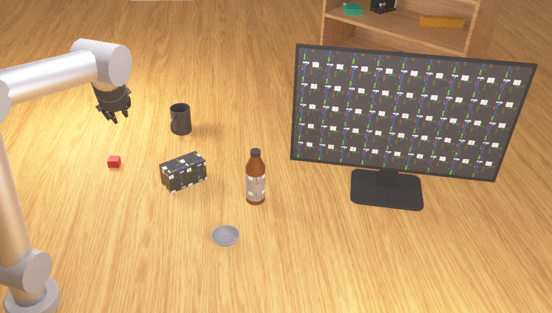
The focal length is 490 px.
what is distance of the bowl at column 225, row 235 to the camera 1.35 m
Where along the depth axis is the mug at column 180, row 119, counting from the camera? 1.72 m
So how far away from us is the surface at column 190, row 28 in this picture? 2.58 m
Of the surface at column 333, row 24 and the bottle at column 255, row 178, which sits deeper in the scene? the surface at column 333, row 24
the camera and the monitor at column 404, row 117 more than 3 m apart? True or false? false
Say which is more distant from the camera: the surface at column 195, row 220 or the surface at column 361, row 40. the surface at column 361, row 40
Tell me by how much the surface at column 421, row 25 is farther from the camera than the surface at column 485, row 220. 0.66 m
